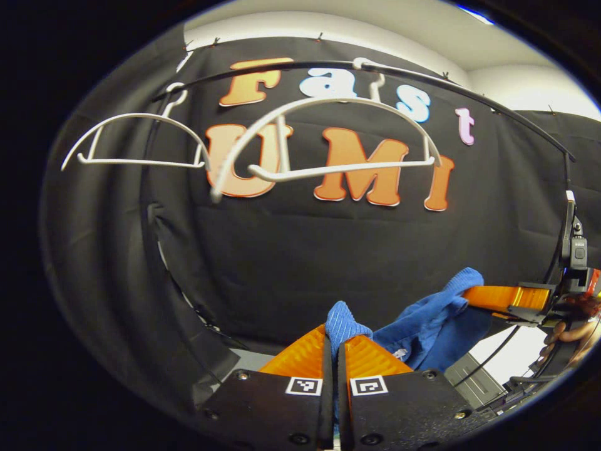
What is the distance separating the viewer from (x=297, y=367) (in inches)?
3.05

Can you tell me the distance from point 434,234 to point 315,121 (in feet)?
2.447

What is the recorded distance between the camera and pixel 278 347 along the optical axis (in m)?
1.005

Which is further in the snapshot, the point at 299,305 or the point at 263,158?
the point at 299,305

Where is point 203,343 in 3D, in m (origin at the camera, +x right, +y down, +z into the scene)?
(-0.554, 0.689, 0.796)

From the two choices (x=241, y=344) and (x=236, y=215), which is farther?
(x=241, y=344)

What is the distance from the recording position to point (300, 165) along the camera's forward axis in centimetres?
66.9

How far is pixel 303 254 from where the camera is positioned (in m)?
0.789

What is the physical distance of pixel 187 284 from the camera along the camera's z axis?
804 millimetres

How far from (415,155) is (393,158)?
0.111 m

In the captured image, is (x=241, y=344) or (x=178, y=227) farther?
(x=241, y=344)

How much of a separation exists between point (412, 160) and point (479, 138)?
0.519 metres

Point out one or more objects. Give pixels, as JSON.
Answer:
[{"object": "blue ribbed knit garment", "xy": [431, 320]}]

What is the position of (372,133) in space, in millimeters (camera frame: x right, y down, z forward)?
(249, -389, 633)

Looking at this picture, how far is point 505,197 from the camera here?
720 mm

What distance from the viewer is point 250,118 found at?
60.2cm

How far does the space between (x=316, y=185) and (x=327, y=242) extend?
254 millimetres

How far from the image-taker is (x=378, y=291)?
0.860m
